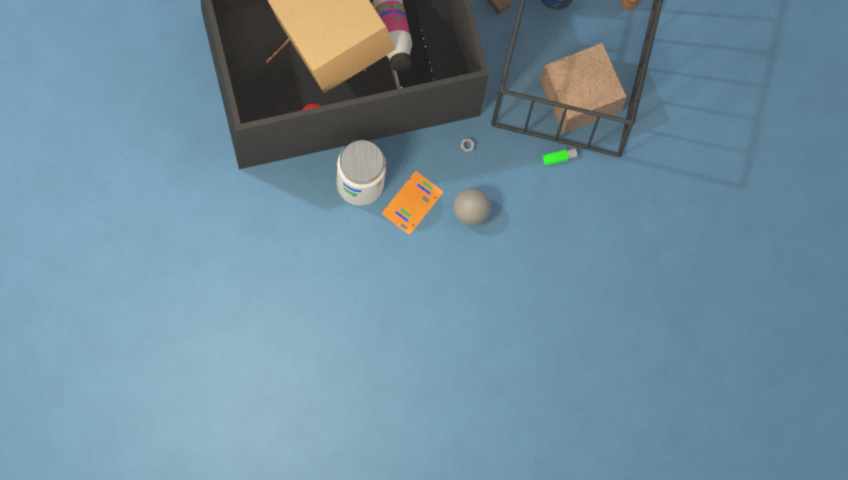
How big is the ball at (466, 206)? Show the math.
Real size ≈ 5.6 cm
Endpoints: (453, 206), (490, 206)
Apparent size = 490 - 453 = 37 px
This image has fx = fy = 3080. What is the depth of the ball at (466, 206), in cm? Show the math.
Distance from the camera = focal length · real size / apparent size = 3080 · 5.6 / 37 = 466.2 cm
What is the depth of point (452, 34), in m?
4.760
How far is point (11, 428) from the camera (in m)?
4.587
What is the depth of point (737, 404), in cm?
464.3
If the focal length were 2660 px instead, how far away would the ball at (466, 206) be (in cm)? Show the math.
Distance from the camera = focal length · real size / apparent size = 2660 · 5.6 / 37 = 402.6 cm
